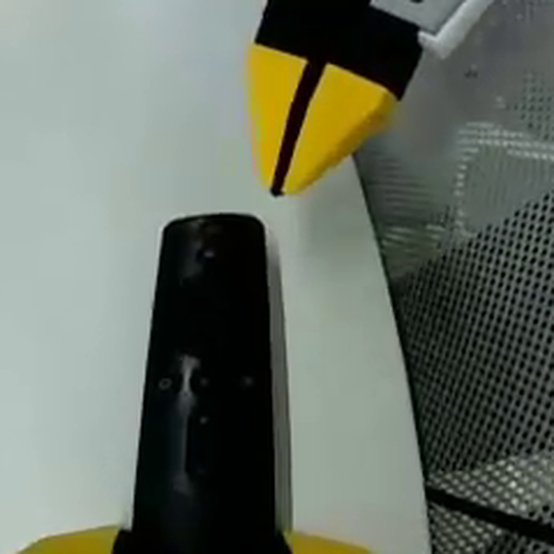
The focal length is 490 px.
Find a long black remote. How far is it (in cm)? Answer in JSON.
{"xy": [199, 548], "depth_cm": 9.9}
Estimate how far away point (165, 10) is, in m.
0.320
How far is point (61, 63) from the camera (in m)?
0.271
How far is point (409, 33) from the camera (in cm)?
11.3
